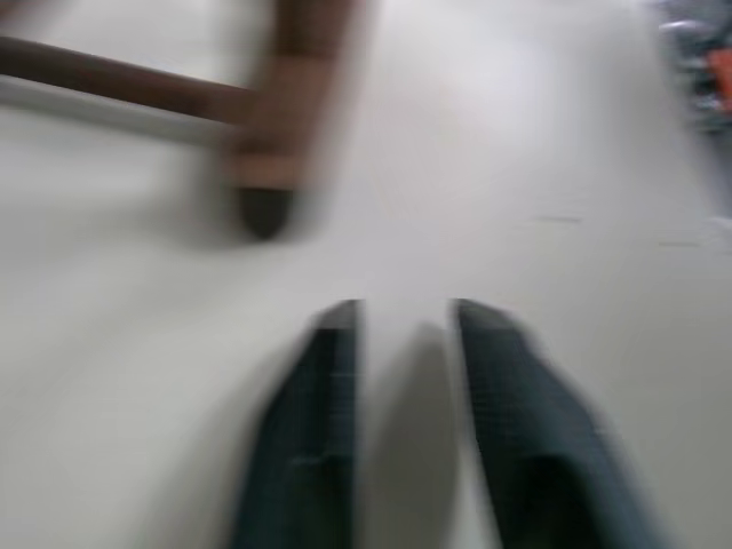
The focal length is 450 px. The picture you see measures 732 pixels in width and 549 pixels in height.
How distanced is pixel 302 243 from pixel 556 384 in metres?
0.068

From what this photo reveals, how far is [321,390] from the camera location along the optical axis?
2.67 inches

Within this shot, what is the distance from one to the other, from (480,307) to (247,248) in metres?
0.056

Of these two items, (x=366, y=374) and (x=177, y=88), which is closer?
(x=366, y=374)

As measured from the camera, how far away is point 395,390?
0.316 feet

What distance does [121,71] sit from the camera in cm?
12.0

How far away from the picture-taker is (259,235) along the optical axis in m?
0.112

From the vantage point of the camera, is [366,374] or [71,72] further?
[71,72]

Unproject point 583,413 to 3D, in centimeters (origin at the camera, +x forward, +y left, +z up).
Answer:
(6.5, -3.1, -2.0)

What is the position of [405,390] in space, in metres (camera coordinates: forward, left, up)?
(0.097, -0.008, -0.024)

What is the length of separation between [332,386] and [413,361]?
36 millimetres

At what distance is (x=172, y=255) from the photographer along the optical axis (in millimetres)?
105

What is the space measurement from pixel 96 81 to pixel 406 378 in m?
0.112

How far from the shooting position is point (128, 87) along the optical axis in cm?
12.0

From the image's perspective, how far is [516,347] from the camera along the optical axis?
0.075 m

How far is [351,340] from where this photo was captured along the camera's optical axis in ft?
0.257

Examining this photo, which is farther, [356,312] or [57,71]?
[57,71]

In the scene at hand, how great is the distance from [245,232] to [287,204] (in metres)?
0.013

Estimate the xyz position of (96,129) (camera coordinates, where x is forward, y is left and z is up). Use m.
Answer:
(0.120, 0.072, 0.039)

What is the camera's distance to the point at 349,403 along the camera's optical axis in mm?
68
